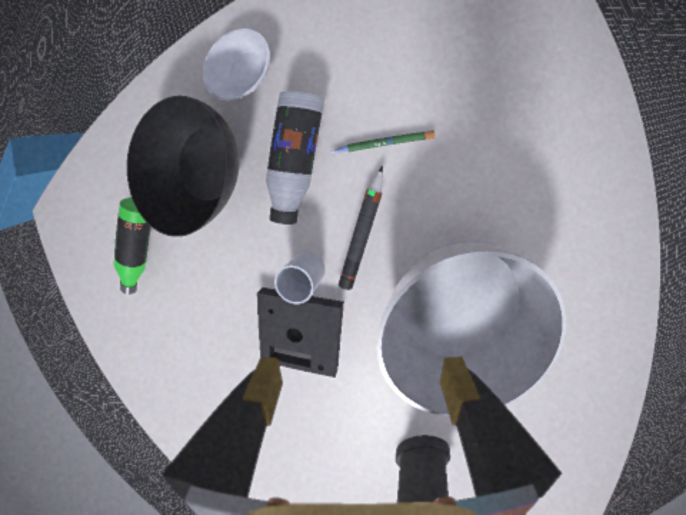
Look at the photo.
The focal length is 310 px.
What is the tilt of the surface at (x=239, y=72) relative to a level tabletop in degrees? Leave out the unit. 0
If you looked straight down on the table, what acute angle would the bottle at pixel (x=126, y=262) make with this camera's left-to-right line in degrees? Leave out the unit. 66
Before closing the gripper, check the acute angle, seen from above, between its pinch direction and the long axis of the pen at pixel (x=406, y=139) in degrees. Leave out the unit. 10
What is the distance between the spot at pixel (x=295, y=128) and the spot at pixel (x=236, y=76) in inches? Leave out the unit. 4.9
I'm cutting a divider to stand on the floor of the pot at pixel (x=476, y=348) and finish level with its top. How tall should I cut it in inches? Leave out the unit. 3.4
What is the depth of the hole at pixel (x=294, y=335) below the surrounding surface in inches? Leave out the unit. 0.5
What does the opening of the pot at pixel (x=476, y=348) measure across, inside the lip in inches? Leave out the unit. 7.0
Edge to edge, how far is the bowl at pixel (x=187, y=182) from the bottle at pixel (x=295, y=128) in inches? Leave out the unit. 1.2
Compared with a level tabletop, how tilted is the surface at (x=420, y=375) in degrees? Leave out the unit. 78
